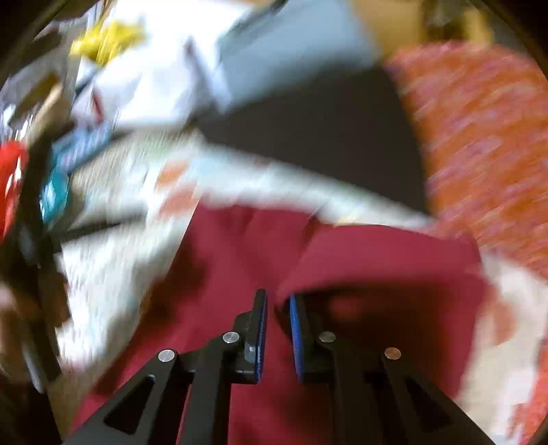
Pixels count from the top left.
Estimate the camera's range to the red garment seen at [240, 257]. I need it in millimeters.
215 mm.

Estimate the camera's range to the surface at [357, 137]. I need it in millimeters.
302 mm.

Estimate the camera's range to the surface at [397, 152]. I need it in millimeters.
276 mm.

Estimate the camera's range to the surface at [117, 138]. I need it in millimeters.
466 mm.

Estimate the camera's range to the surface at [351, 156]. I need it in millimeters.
328 mm.

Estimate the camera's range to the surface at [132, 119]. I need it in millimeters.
437 mm.

